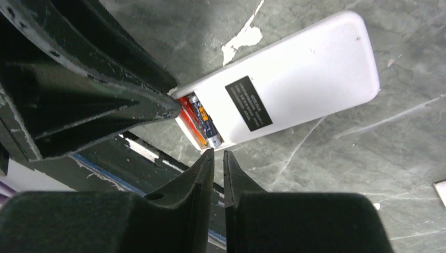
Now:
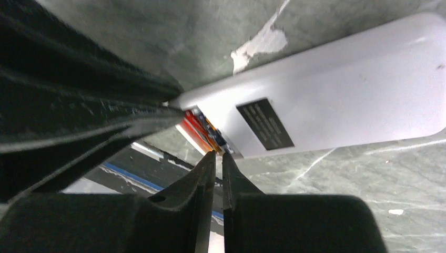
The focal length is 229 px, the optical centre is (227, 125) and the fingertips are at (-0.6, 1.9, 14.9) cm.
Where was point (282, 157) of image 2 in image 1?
[266, 147]
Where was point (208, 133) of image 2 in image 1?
[201, 123]
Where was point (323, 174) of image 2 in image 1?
[302, 165]
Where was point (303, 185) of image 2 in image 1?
[287, 181]
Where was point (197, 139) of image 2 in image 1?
[192, 131]
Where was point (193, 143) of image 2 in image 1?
[189, 136]
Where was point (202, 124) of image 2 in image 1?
[196, 114]
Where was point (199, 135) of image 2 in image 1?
[194, 126]
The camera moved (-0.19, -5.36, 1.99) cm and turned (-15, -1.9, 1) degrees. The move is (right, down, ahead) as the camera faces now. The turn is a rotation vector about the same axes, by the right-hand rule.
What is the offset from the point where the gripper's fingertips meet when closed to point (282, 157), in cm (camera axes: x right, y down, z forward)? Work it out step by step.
Match in image 1: (266, 147)
Lens distortion: small
Without the rotation = (266, 147) rotated by (15, 1.9, -1) degrees = (274, 86)
Disparity in y = 86 − 157 = -71 px
Pixels from centre = 86 − 125 = -39 px
Depth = (focal length × move down − pixels from centre × move ahead) ÷ disparity = (229 × (-5.36) − (-39) × 1.99) ÷ (-71) = (-1227.44 − (-77.61)) ÷ (-71) = -1149.83 ÷ (-71) = 16.2 cm
Right of the camera = (x − centre x) × depth ÷ focal length = (282 − 227) × 16.2 ÷ 229 = 3.9 cm
Down from the camera = (y − centre y) × depth ÷ focal length = (157 − 125) × 16.2 ÷ 229 = 2.3 cm
From the fingertips = (right, down, depth) − fingertips = (3.9, 2.3, 16.2) − (-0.6, 1.9, 14.9) = (4.5, 0.4, 1.3) cm
Between the fingers? maybe
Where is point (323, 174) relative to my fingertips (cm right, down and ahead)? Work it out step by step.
Match in image 1: (302, 165)
Lens distortion: small
Without the rotation = (302, 165) rotated by (15, 1.9, -1) degrees = (310, 103)
Disparity in y = 103 − 174 = -71 px
Pixels from centre = 103 − 125 = -22 px
Depth = (focal length × move down − pixels from centre × move ahead) ÷ disparity = (229 × (-5.36) − (-22) × 1.99) ÷ (-71) = (-1227.44 − (-43.78)) ÷ (-71) = -1183.66 ÷ (-71) = 16.7 cm
Right of the camera = (x − centre x) × depth ÷ focal length = (323 − 227) × 16.7 ÷ 229 = 7.0 cm
Down from the camera = (y − centre y) × depth ÷ focal length = (174 − 125) × 16.7 ÷ 229 = 3.6 cm
From the fingertips = (right, down, depth) − fingertips = (7.0, 3.6, 16.7) − (-0.6, 1.9, 14.9) = (7.6, 1.7, 1.8) cm
Between the fingers? no
